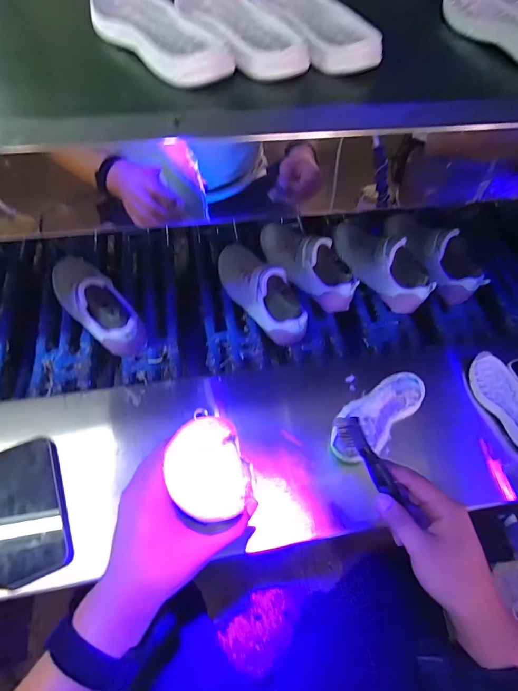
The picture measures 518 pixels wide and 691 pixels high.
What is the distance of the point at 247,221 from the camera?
81.7 cm

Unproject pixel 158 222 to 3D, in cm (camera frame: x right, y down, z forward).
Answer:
(-15.3, -18.7, 57.3)

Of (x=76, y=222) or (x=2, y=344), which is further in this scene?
(x=76, y=222)

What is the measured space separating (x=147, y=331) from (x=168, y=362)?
7.6cm

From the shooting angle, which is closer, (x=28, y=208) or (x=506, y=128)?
(x=506, y=128)

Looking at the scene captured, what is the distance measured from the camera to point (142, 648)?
317mm

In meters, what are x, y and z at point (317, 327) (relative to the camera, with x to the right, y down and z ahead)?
(0.106, -0.033, 0.675)

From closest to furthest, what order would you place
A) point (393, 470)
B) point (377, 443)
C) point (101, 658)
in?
point (101, 658) → point (393, 470) → point (377, 443)

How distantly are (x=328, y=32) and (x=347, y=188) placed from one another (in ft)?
1.931

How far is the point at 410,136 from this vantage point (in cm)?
101.2

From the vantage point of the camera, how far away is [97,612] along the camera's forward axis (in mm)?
297

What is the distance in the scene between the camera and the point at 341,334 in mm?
679

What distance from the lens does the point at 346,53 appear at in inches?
15.17

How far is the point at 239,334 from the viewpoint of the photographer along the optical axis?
0.660 m

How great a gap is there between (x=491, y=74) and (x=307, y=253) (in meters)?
0.330

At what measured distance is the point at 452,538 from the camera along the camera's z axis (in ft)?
1.140

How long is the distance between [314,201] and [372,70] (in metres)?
0.628

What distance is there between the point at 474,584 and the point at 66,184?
1.080 meters

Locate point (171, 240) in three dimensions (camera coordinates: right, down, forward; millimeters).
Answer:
(-183, -221, 787)

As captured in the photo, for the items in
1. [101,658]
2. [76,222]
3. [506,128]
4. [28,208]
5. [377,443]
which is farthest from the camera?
[76,222]

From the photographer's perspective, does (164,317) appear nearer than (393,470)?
No

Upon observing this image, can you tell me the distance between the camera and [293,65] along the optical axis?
37.3 centimetres

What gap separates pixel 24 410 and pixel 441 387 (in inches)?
28.92
